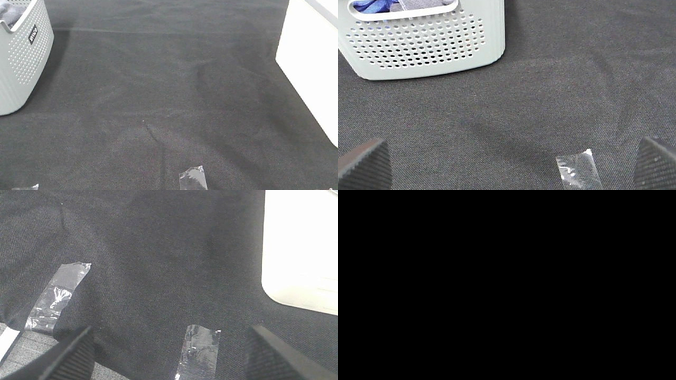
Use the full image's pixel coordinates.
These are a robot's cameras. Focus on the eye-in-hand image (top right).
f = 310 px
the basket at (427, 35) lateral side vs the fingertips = left
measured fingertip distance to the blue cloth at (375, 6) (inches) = 14.6
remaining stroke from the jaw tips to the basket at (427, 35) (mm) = 292
